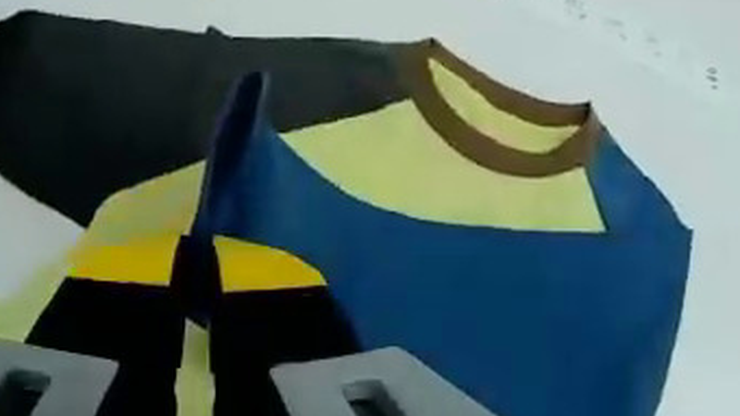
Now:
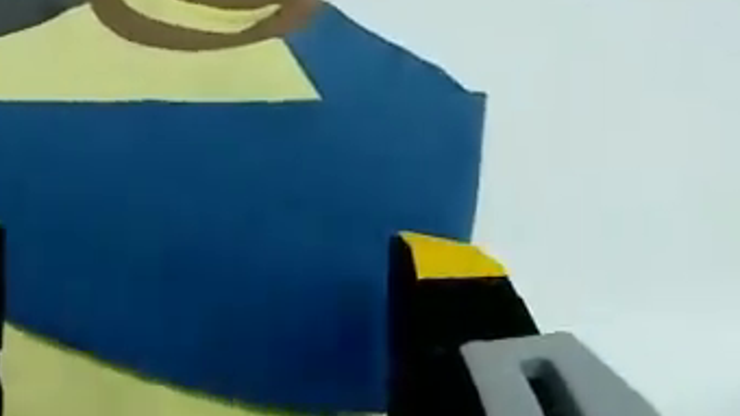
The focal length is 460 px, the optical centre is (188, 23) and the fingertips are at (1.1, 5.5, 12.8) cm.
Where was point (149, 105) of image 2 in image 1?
[485, 232]
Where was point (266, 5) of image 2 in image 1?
[567, 124]
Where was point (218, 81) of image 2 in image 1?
[533, 208]
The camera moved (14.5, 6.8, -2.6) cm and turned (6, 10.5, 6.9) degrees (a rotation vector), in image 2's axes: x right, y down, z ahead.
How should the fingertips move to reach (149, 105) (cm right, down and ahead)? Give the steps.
In image 1: (485, 232)
Lens distortion: too large to triangulate
Depth ≈ 21.0 cm
Right of the camera = (x - centre x) · depth / focal length = (149 - 188) · 21.0 / 460 = -1.8 cm
Down from the camera = (y - centre y) · depth / focal length = (105 - 23) · 21.0 / 460 = 3.7 cm
Offset = (right, down, depth) - fingertips = (-1.8, 3.7, 21.0) - (1.1, 5.5, 12.8) = (-2.9, -1.8, 8.2) cm
Would the fingertips close on that exact spot? no
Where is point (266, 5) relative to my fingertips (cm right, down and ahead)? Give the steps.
In image 1: (567, 124)
Lens distortion: too large to triangulate
Depth ≈ 25.9 cm
Right of the camera = (x - centre x) · depth / focal length = (266 - 188) · 25.9 / 460 = 4.4 cm
Down from the camera = (y - centre y) · depth / focal length = (5 - 23) · 25.9 / 460 = -1.0 cm
Offset = (right, down, depth) - fingertips = (4.4, -1.0, 25.9) - (1.1, 5.5, 12.8) = (3.3, -6.5, 13.1) cm
Would the fingertips close on that exact spot? no
